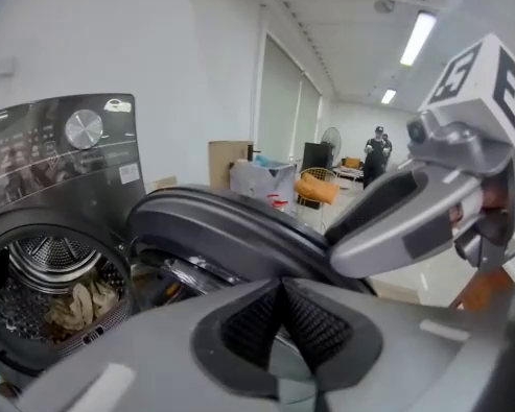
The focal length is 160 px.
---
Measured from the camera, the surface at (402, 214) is 0.2 ft away.
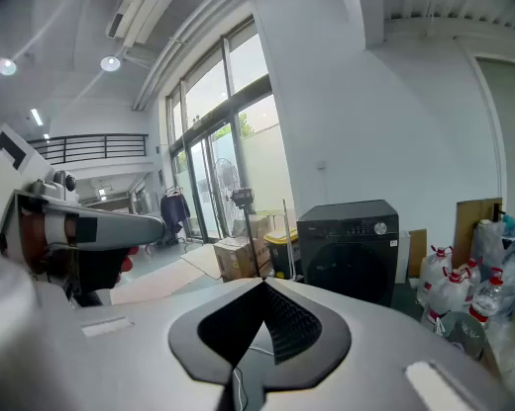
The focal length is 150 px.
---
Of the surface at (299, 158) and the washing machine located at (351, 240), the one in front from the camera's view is the washing machine located at (351, 240).
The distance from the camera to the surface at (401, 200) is 3.3 ft.
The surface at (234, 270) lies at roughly 5.5 ft from the camera.
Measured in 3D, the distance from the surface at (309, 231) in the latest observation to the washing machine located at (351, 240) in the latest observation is 0.8 ft.
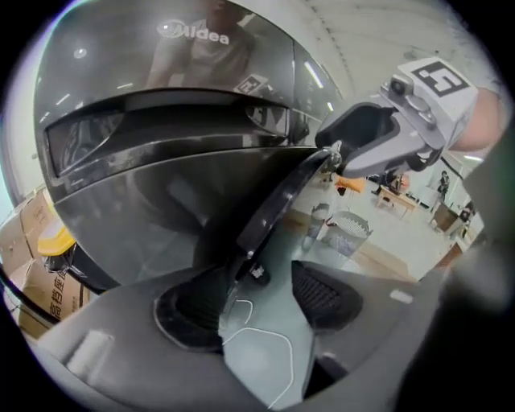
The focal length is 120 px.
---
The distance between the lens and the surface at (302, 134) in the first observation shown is 11.1 ft.
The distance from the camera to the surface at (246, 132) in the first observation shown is 5.2 ft.
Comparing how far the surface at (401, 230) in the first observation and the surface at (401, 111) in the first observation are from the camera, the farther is the surface at (401, 111) in the first observation.
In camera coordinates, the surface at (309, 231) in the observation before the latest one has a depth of 2.9 ft.
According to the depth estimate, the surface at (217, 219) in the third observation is 0.3 ft from the camera.
